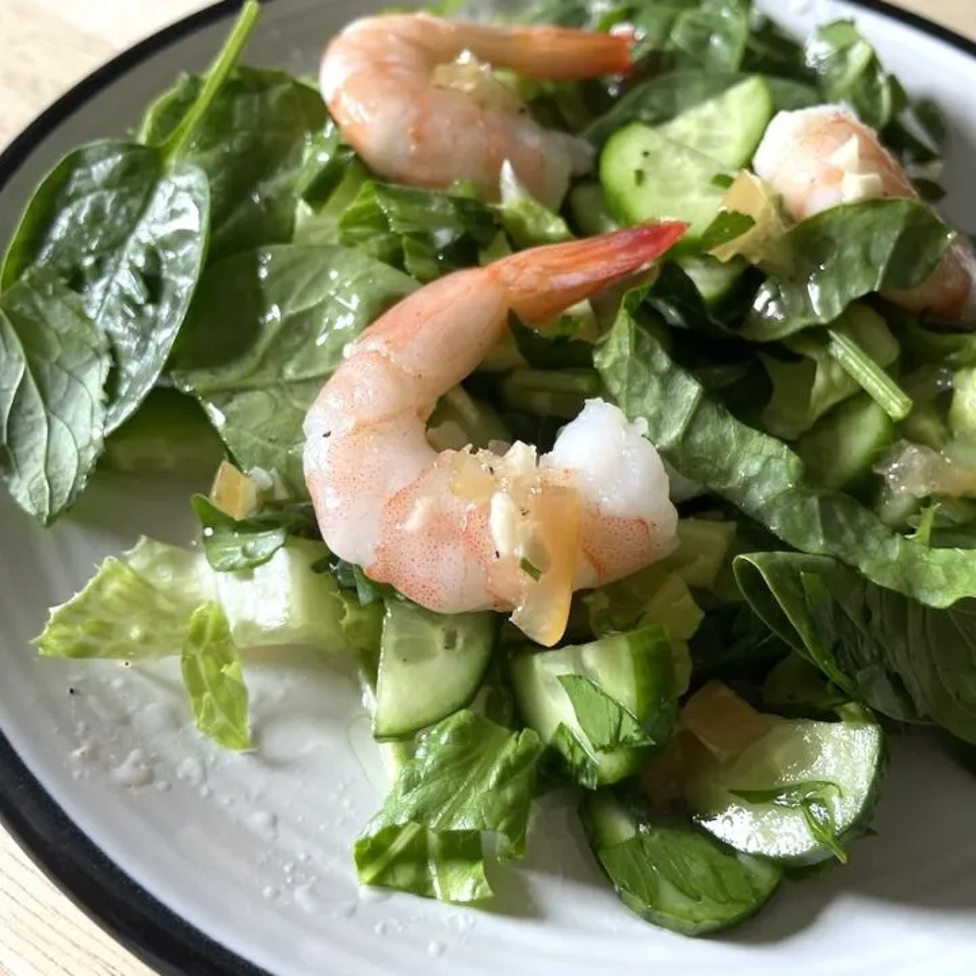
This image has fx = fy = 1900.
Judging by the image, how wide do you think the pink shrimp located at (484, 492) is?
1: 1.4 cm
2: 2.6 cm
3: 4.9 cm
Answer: 3
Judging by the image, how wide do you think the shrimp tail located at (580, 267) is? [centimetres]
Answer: 0.8 cm
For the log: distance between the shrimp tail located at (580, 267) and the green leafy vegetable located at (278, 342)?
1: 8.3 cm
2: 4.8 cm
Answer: 2
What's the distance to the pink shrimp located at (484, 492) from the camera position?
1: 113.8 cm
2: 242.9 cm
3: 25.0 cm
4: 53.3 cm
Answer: 3
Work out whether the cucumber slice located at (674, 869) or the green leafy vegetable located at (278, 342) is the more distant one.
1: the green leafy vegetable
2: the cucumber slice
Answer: 1
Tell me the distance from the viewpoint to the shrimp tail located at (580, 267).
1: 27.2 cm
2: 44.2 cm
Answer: 1
